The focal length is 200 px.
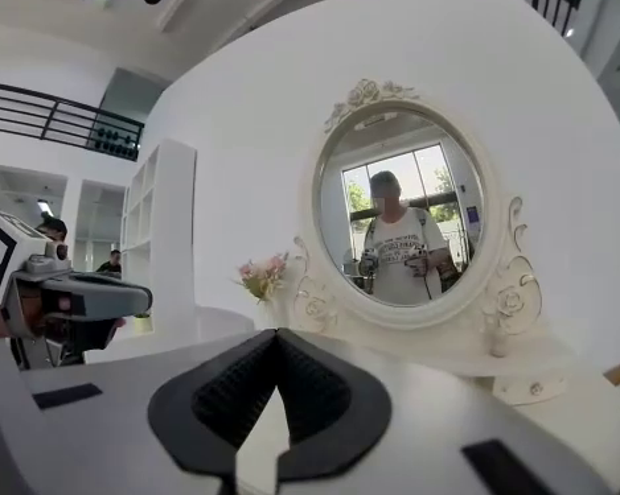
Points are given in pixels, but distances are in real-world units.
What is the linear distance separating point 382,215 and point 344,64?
0.577 metres

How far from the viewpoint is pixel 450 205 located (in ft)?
1.543

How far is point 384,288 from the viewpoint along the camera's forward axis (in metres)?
0.544

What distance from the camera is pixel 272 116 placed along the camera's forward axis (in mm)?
743

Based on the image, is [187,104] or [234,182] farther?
[187,104]

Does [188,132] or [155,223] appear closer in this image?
[155,223]

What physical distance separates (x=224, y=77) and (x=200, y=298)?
149.6 cm

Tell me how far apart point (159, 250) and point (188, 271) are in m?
0.210

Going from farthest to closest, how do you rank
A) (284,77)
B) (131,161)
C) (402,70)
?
(131,161)
(284,77)
(402,70)

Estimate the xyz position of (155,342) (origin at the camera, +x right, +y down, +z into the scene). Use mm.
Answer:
(-796, 530, 822)

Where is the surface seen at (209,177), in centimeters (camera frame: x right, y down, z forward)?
(-56.3, -39.7, 99.4)

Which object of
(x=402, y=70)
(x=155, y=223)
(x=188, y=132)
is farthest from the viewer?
(x=188, y=132)

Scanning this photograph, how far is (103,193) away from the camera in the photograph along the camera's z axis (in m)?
2.133

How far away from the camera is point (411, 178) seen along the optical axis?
1.709ft

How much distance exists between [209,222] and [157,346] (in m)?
0.743

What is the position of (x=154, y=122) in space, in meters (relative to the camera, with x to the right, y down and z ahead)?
(-2.160, -1.777, 1.970)

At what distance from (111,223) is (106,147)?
1.791 metres

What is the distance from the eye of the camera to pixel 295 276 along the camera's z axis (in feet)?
2.136

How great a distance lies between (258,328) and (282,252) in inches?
12.99

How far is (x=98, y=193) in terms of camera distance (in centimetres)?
207.5

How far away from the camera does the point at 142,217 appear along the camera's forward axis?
101.4cm

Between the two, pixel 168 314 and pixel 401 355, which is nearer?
pixel 401 355

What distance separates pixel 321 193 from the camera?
0.645 meters
